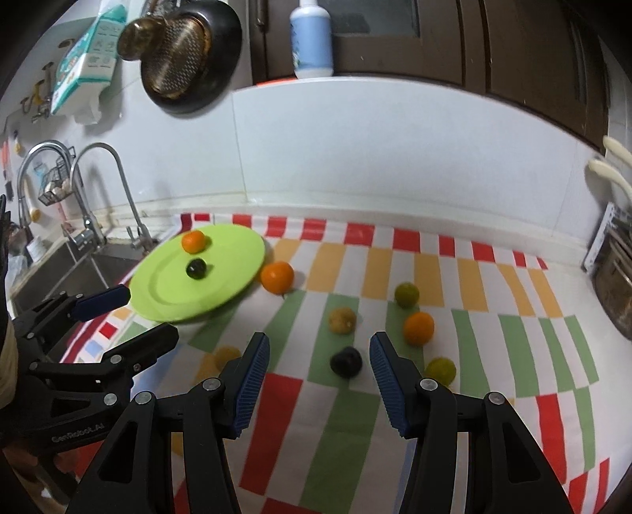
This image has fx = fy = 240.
From the camera's view, which side of the yellowish fruit seen at (407, 293) faces away from the orange fruit seen at (277, 275), right or left, so a sideways reach there won't hit the orange fruit seen at (277, 275)?
=> right
Tap the yellowish fruit seen at (407, 293) on its right side, camera view. Does the yellowish fruit seen at (407, 293) end up closer or farther, relative to the orange fruit seen at (277, 275)?
=> closer
